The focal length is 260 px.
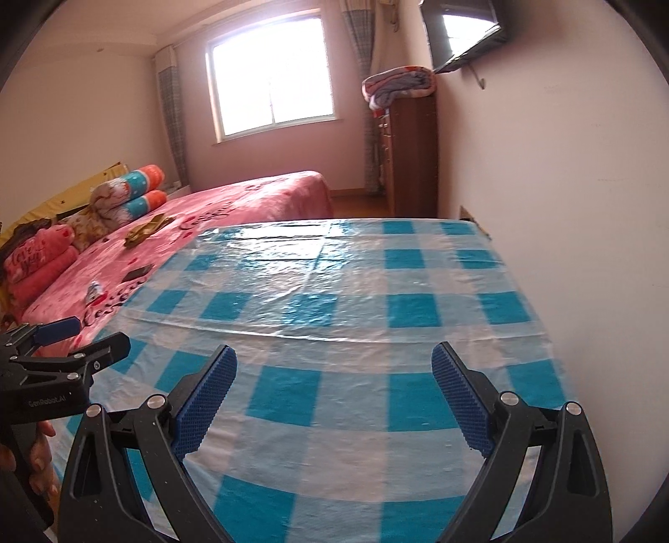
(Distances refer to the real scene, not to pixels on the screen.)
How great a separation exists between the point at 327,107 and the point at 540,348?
283.7 centimetres

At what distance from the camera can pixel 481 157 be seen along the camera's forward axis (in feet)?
2.68

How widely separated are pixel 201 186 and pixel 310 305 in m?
3.21

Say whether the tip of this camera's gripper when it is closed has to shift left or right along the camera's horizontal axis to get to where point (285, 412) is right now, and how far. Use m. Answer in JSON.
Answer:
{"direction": "left", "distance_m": 0.042}

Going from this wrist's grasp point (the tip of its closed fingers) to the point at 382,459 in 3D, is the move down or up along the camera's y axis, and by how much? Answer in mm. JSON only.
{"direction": "down", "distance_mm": 91}

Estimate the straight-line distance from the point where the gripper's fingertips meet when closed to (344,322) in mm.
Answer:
138

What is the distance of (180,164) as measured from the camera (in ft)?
8.33

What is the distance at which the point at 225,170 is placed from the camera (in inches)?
105.39

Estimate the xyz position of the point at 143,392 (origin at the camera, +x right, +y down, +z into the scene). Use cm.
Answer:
(-20.0, 12.0, 19.0)

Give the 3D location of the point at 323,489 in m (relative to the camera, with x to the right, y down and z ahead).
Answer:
(-0.009, 0.142, 0.128)

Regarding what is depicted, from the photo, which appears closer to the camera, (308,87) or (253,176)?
(308,87)

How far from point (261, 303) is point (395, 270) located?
0.18 meters

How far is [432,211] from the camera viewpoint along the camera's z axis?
1644 mm

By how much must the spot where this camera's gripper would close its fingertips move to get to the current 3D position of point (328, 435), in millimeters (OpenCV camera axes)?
(-7, 81, 35)

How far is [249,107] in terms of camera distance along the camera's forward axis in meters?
2.37

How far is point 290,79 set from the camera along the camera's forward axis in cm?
214.6

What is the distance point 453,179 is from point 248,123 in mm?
2436

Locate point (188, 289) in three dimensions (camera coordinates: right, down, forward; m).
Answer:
(-0.226, 0.020, 0.345)

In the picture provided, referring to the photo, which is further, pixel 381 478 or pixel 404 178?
pixel 404 178

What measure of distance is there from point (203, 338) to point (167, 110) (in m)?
3.40

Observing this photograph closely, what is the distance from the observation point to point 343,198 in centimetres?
265.1

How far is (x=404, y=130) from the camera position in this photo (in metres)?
1.36

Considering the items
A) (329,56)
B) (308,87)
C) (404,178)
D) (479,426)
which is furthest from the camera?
(308,87)

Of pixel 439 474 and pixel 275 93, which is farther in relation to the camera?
pixel 275 93

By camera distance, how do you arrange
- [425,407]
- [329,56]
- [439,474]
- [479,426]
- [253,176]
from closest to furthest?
[479,426] → [439,474] → [425,407] → [329,56] → [253,176]

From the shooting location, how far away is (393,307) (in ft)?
0.92

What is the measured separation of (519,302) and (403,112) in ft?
4.81
